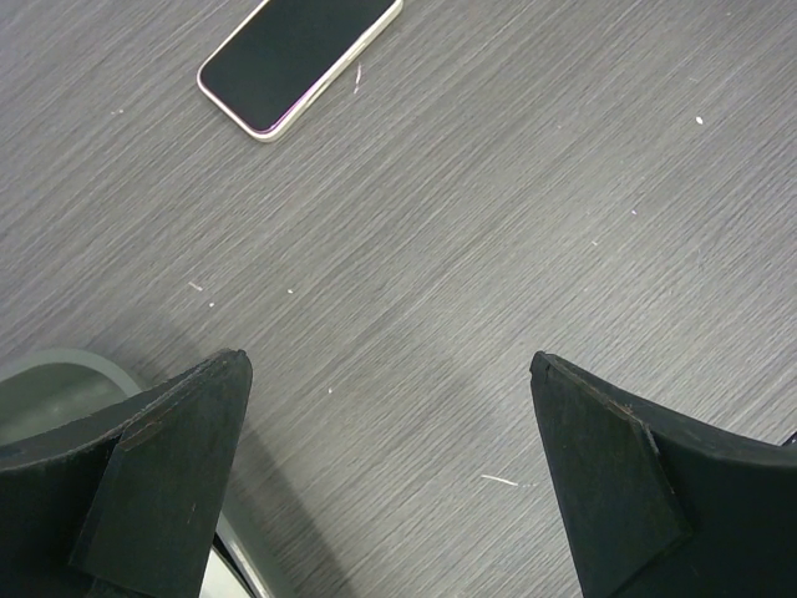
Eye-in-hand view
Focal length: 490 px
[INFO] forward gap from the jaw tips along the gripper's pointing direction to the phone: 0.276 m
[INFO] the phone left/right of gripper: left
